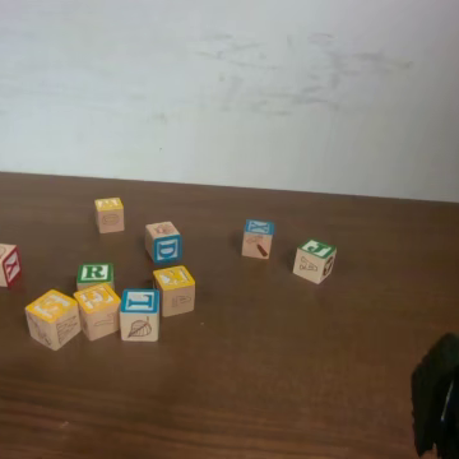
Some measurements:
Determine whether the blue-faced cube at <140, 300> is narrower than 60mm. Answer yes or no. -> Yes
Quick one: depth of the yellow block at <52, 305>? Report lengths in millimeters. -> 332mm
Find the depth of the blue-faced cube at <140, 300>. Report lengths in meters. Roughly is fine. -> 0.34m
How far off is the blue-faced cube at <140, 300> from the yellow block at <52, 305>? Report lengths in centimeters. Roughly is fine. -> 7cm
